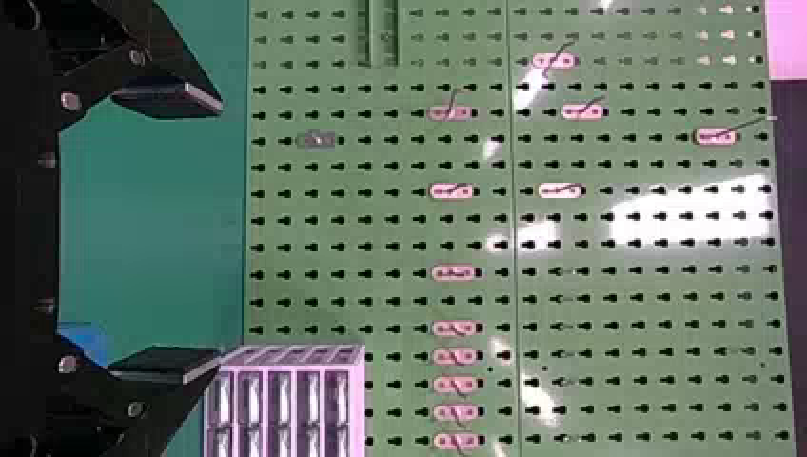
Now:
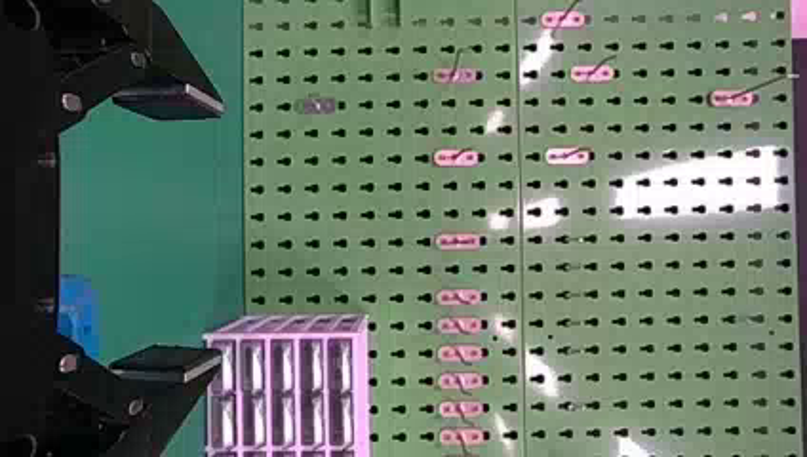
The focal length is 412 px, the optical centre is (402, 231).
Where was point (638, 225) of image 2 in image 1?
[629, 258]
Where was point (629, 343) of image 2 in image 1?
[622, 375]
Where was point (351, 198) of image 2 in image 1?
[349, 230]
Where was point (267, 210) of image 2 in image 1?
[267, 241]
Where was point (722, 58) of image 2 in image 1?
[705, 98]
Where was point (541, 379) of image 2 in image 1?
[536, 411]
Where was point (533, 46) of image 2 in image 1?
[526, 85]
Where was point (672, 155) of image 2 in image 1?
[661, 190]
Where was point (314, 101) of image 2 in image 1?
[315, 136]
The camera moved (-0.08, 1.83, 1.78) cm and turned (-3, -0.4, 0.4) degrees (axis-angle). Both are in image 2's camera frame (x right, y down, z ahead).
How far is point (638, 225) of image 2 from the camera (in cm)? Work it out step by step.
In image 1: (629, 258)
Lens distortion: small
Corrected for the turn = (629, 258) rotated by (3, 0.4, -0.4) degrees = (632, 235)
Parallax in y = 235 − 225 = 10 px
Pixels from centre = 235 − 231 = 4 px
Depth = (focal length × move down − pixels from centre × move ahead) / parallax = (412 × 1.83 − 4 × 1.78) / 10 = (753.96 − 7.12) / 10 = 746.84 / 10 = 74.7 cm
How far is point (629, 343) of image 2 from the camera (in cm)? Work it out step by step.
In image 1: (622, 375)
Lens distortion: small
Corrected for the turn = (622, 375) rotated by (3, 0.4, -0.4) degrees = (623, 350)
Parallax in y = 350 − 343 = 7 px, too small to triangulate
Depth ≈ 73.1 cm
